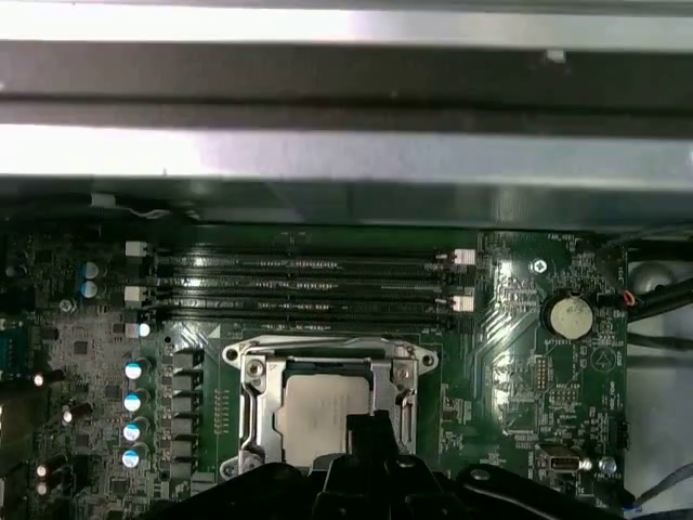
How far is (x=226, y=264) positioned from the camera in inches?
8.11

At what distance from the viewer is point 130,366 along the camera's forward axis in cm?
19.9

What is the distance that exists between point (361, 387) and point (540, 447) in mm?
91

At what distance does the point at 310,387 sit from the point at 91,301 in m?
0.115

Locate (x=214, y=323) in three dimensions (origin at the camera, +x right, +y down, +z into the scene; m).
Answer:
(-0.062, 0.028, 0.207)

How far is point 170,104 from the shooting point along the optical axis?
58mm

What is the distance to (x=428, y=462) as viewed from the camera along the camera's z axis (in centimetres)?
20.5

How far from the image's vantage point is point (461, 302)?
7.42 inches

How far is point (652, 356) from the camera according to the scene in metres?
0.219

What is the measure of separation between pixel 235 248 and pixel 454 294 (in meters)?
0.105

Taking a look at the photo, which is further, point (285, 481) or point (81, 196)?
point (81, 196)

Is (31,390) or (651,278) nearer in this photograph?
(31,390)

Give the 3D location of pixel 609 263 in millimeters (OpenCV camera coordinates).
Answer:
(128, 0, 206)

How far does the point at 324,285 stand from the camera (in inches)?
8.07

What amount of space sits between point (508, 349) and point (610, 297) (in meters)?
0.055

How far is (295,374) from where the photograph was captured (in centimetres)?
20.1

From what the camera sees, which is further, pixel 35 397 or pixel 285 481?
pixel 35 397

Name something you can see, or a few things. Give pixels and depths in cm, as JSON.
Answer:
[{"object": "thin silver metal cpu cover", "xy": [251, 379], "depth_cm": 20.1}]
